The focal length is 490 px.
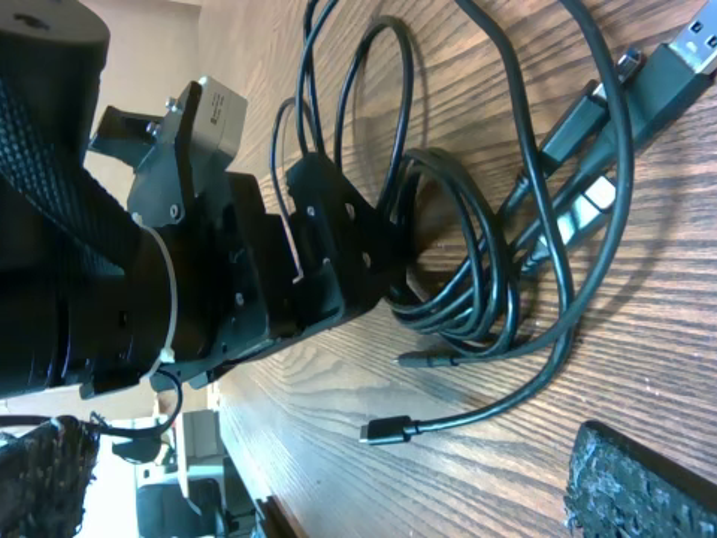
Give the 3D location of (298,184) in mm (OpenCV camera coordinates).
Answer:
(-24, -34, 192)

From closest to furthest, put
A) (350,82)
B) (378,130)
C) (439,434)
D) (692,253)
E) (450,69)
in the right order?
1. (692,253)
2. (450,69)
3. (439,434)
4. (378,130)
5. (350,82)

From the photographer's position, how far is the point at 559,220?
0.160m

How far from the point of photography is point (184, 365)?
0.202 m

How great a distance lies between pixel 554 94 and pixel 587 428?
116 mm

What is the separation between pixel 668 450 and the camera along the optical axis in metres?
0.137

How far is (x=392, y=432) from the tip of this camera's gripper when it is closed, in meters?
0.166

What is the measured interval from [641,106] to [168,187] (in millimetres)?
168

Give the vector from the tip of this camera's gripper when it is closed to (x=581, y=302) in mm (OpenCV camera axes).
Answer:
(70, -24, 51)

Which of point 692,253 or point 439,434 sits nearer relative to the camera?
point 692,253

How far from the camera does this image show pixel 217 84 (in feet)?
0.736

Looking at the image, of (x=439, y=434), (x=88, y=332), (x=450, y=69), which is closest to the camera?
(x=88, y=332)

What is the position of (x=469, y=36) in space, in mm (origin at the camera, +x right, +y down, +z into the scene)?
(46, -96, 200)

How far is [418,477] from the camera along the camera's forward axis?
0.260 meters

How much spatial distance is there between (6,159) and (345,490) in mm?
324

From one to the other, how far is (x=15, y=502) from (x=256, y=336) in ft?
0.331

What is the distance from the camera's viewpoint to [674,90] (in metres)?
0.124

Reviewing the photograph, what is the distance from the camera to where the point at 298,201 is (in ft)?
0.625

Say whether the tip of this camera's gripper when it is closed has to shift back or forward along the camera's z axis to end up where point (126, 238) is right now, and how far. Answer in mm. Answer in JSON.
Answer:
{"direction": "forward", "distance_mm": 50}

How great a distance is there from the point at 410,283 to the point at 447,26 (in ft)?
0.400

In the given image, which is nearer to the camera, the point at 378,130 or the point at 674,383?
the point at 674,383

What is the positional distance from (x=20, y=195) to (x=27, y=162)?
13 millimetres

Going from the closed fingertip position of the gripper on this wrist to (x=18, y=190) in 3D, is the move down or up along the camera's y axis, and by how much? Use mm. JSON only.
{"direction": "up", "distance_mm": 53}

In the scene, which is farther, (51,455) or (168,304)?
(168,304)

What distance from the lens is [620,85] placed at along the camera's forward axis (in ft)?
0.435

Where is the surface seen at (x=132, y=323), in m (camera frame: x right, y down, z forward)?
(-0.076, 0.018, 0.159)

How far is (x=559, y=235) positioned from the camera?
0.151m
